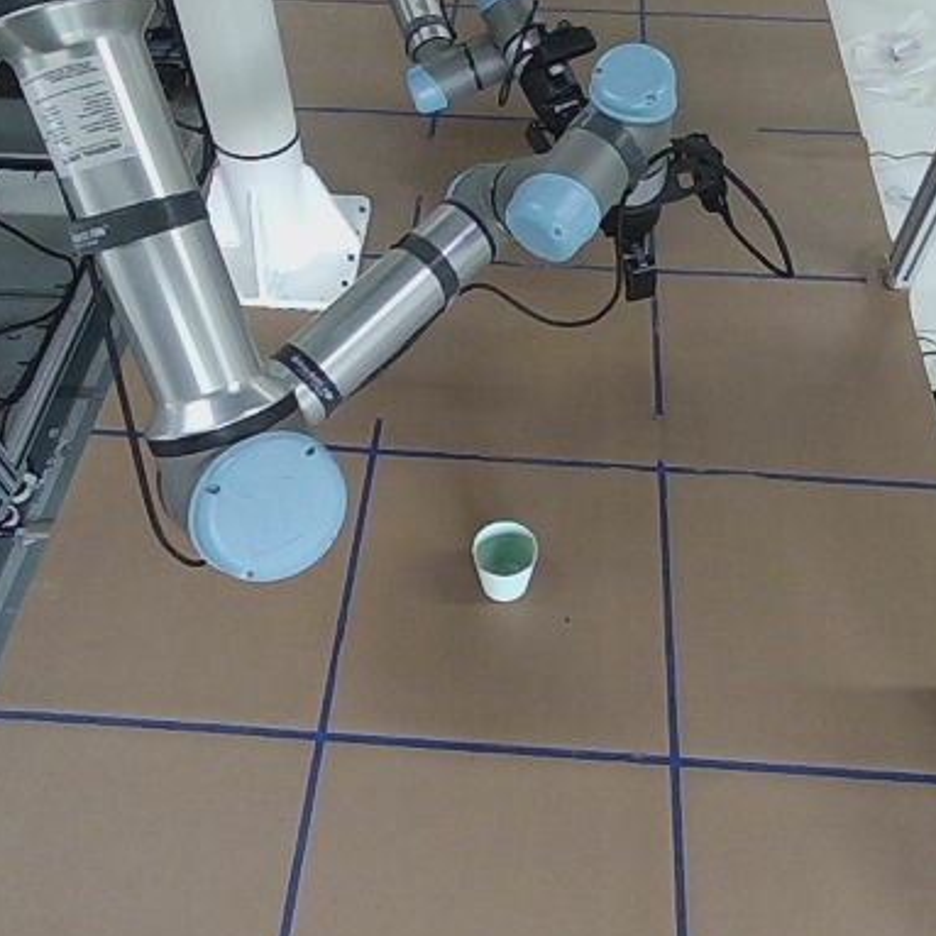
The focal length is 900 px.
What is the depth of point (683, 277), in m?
1.459
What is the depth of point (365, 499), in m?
1.207
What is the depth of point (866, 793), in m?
0.988
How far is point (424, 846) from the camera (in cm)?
95.7
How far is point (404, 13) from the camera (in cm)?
146.1
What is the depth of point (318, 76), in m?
1.791
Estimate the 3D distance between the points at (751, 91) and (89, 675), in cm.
157.3
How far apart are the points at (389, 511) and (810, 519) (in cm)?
55.8
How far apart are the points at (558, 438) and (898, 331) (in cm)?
57.6
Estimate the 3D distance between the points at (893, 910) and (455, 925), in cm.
44.6
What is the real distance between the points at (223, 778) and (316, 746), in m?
0.105
